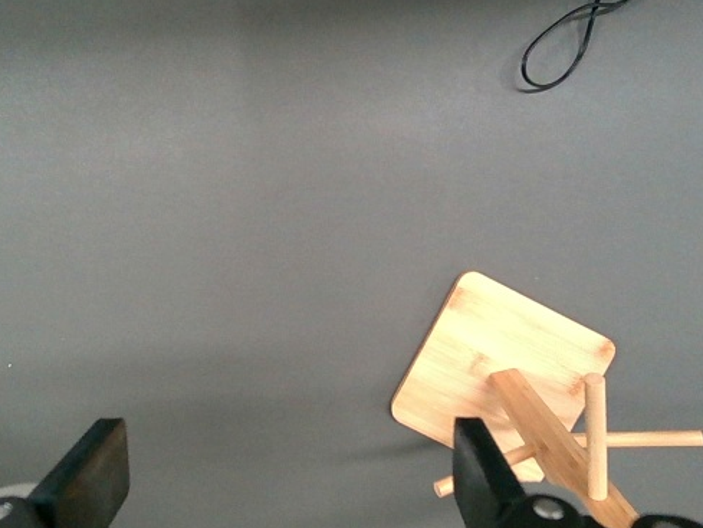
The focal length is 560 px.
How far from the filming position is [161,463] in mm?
559

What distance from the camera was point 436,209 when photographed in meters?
0.523

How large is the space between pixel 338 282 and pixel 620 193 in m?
0.272

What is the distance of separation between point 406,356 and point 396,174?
17.3cm

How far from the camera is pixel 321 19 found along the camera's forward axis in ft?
1.633

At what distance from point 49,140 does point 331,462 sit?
418 mm

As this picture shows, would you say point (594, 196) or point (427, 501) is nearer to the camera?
point (594, 196)

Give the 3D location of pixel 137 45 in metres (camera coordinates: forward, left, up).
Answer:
(0.500, 0.201, 0.205)

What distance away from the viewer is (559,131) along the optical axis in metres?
0.514

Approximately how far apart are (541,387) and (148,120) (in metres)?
0.449

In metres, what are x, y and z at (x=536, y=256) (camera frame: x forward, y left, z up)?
(0.530, -0.172, 0.007)

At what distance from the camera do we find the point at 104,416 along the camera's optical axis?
21.72 inches

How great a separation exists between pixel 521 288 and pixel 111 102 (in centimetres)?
42.5

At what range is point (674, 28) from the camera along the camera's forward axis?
0.502 m

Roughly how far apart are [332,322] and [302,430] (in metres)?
0.113

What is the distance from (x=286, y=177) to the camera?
0.518 meters

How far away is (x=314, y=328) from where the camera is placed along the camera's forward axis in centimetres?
53.9

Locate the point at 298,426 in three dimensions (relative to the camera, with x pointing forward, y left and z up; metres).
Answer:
(0.554, 0.053, -0.160)

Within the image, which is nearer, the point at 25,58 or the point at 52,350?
the point at 25,58

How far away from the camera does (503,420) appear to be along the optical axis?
0.545 metres
